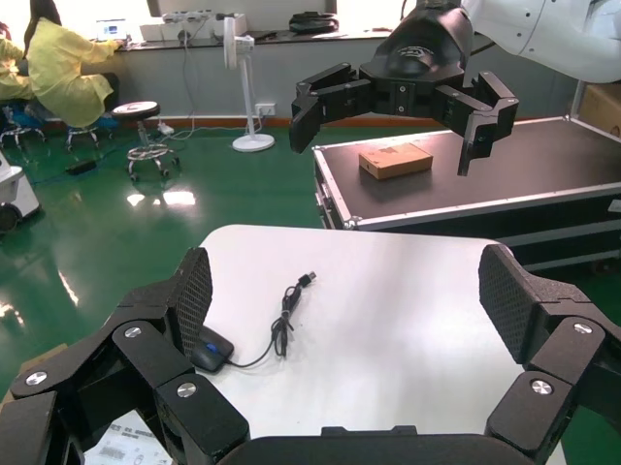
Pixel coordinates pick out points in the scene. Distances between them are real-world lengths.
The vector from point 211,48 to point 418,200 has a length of 2.67 m.
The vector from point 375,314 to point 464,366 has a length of 0.15 m.
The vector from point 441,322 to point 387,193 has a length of 0.92 m.
